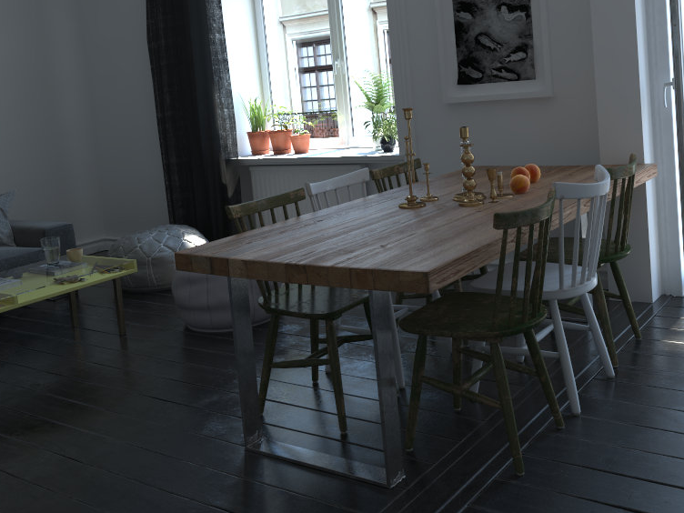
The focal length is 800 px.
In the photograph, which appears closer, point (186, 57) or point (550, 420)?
point (550, 420)

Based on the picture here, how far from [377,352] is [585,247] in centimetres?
93

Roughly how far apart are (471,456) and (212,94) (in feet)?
12.4

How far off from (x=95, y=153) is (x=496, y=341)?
17.0 ft

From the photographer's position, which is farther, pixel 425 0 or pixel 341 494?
pixel 425 0

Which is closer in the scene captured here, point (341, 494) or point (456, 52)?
point (341, 494)

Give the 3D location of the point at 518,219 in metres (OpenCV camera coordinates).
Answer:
(0.53, -0.11, 2.40)

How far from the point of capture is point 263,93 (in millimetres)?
6222

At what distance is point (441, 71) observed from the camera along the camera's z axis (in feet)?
15.3

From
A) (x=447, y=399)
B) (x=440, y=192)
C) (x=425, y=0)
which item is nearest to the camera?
(x=447, y=399)

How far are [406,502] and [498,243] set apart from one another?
0.82 meters

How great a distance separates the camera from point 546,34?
166 inches

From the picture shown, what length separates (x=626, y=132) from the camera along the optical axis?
3942 millimetres

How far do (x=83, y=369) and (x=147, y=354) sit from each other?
309mm

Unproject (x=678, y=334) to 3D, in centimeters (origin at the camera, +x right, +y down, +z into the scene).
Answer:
(151, 34, 362)

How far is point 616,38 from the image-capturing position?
12.6ft

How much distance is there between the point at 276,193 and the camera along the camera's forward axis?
18.8 ft

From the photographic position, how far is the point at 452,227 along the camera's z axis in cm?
278

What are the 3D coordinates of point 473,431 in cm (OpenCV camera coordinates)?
(46, 60, 288)

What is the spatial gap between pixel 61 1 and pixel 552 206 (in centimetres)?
529

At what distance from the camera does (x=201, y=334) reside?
4.33 metres

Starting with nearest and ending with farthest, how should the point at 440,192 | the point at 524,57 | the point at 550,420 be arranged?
1. the point at 550,420
2. the point at 440,192
3. the point at 524,57

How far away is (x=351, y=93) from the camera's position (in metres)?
5.72
